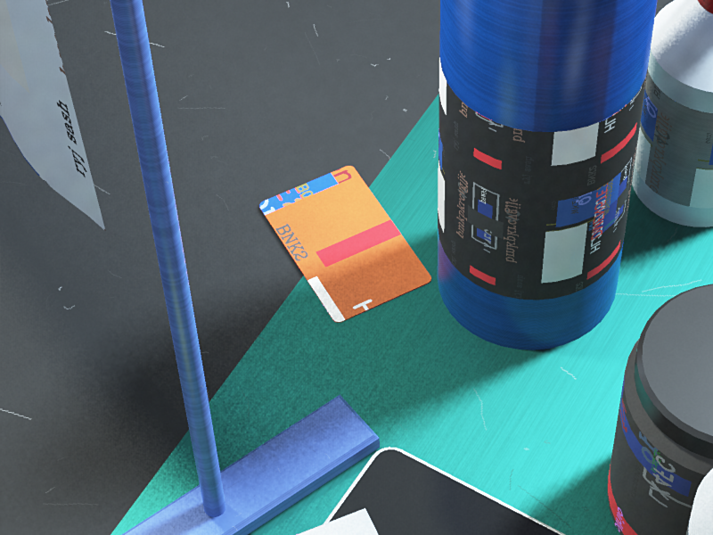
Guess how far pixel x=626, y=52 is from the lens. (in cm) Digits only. 73.1
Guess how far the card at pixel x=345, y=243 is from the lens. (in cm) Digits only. 91.6
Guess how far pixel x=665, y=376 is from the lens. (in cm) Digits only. 72.9
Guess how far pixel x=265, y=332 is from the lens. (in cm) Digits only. 88.5
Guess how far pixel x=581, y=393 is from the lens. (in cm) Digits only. 85.9
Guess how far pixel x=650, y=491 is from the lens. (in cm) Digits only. 75.8
